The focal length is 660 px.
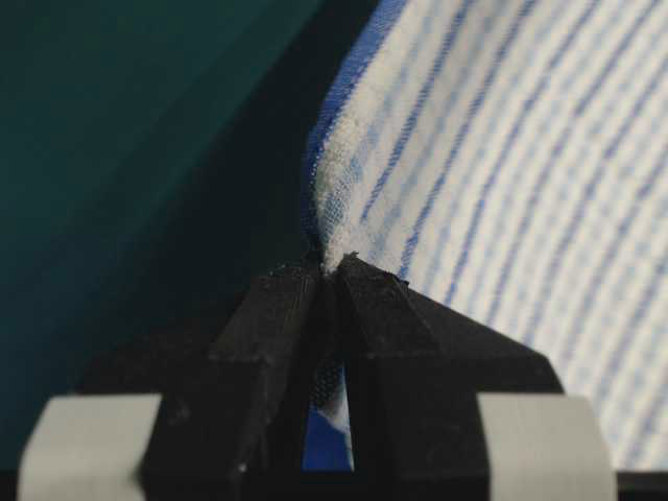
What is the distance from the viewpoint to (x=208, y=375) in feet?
0.296

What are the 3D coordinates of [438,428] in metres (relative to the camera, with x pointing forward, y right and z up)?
(0.079, 0.014, -0.022)

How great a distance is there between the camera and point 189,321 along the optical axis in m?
0.108

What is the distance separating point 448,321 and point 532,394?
0.025 m

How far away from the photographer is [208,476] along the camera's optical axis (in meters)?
0.072

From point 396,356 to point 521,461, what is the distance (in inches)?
1.02

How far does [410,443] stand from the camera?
0.252ft

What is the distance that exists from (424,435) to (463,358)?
0.062 ft

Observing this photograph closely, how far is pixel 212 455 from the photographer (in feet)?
0.245

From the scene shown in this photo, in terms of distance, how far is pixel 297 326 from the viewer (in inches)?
4.48

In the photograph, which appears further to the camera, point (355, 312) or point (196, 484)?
point (355, 312)

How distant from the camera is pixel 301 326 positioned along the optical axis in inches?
4.58

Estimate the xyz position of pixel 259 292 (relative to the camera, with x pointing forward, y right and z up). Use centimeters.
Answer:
(12.4, -1.2, -0.9)

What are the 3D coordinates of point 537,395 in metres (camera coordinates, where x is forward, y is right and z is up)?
(0.084, 0.027, -0.019)

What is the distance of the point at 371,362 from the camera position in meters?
0.098

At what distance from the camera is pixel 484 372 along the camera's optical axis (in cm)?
9.0

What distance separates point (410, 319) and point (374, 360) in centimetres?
1.4

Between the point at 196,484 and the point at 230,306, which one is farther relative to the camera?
the point at 230,306
